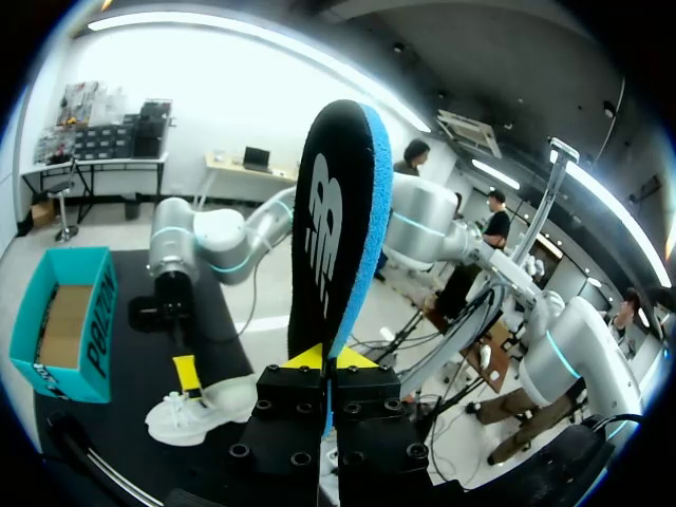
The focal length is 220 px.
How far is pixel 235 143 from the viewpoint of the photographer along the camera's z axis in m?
2.408

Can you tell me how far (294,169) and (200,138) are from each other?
1.471 m

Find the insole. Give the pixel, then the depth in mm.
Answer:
(329, 211), 99 mm

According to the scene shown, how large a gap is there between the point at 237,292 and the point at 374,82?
3165 mm

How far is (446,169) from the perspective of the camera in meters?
4.508

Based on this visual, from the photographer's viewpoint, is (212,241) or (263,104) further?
(263,104)

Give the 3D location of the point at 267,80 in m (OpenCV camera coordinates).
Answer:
(-0.873, -2.301, 2.097)

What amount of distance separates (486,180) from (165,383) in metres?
6.299

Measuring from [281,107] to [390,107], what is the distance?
6.592 ft

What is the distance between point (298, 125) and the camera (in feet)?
8.927

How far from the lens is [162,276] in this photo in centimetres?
27.2

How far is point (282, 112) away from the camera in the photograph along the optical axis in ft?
8.162

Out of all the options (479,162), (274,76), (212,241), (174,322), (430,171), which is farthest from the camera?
(430,171)

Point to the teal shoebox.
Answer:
(63, 322)

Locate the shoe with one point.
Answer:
[195,413]

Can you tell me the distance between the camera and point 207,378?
423mm

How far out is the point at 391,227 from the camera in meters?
0.427

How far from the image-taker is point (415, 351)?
194.9cm

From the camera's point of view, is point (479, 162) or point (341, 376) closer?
point (341, 376)

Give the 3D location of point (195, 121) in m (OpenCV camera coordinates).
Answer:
(-1.697, -1.671, 1.938)
